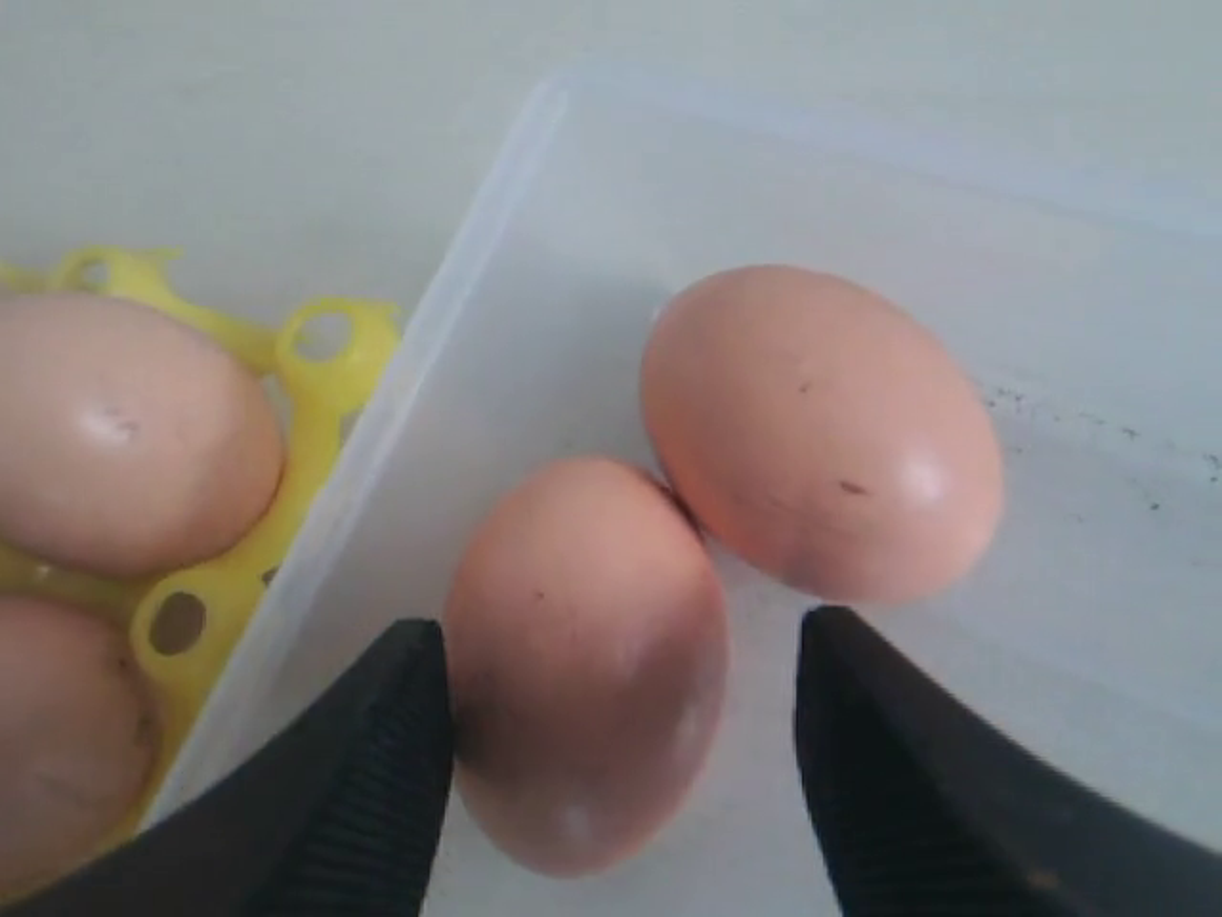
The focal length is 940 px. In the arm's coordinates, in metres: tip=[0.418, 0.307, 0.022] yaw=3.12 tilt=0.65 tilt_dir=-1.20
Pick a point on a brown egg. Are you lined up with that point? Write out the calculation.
Brown egg: pixel (587, 648)
Going straight down, the gripper lands at: (620, 685)
Gap right in the image ≈ -0.003 m
Gap up in the image ≈ 0.005 m
Image right, in the arm's axes = (cos(yaw), sin(yaw)) = (cos(3.12), sin(3.12)) = (-1.000, 0.022)
Image up, in the arm's axes = (-sin(yaw), cos(yaw)) = (-0.022, -1.000)
Move = gap right · image right + gap up · image up = -0.003 · (-1.000, 0.022) + 0.005 · (-0.022, -1.000) = (0.003, -0.005) m
Target = tip + move = (0.418, 0.307) + (0.003, -0.005) = (0.421, 0.302) m
Length of the move = √(0.003² + (-0.005)²) = 0.006 m
Lined up (within 0.02 m)? 0.006 < 0.02, so yes
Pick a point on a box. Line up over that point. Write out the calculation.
Box: pixel (1072, 287)
Going straight down, the gripper lands at: (620, 685)
Gap right in the image ≈ 0.069 m
Gap up in the image ≈ 0.067 m
Image right, in the arm's axes = (cos(yaw), sin(yaw)) = (cos(3.12), sin(3.12)) = (-1.000, 0.022)
Image up, in the arm's axes = (-sin(yaw), cos(yaw)) = (-0.022, -1.000)
Move = gap right · image right + gap up · image up = 0.069 · (-1.000, 0.022) + 0.067 · (-0.022, -1.000) = (-0.070, -0.065) m
Target = tip + move = (0.418, 0.307) + (-0.070, -0.065) = (0.348, 0.242) m
Length of the move = √((-0.070)² + (-0.065)²) = 0.096 m
Lined up already (within 0.02 m)? 0.096 ≥ 0.02, so no
